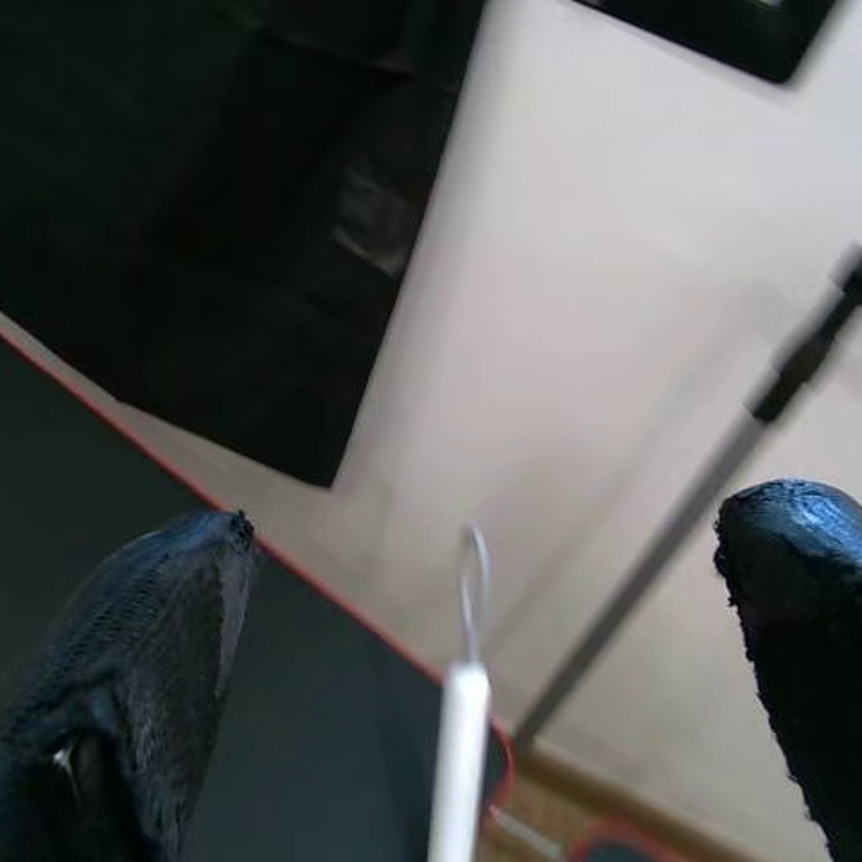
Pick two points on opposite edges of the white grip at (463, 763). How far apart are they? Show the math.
Actual span ≈ 2.6 cm
Opposite edges: (438, 761), (484, 765)
Span in pixels = √((484 − 438)² + (765 − 761)²) = 46 px
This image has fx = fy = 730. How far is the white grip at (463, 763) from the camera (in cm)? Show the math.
Depth = focal length × actual span / span in pixels = 730 × 2.6 / 46 = 41.3 cm
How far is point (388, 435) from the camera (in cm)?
78.8
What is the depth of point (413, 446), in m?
0.785
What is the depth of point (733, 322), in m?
0.591
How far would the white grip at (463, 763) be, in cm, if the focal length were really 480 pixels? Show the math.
Depth = focal length × actual span / span in pixels = 480 × 2.6 / 46 = 27.1 cm
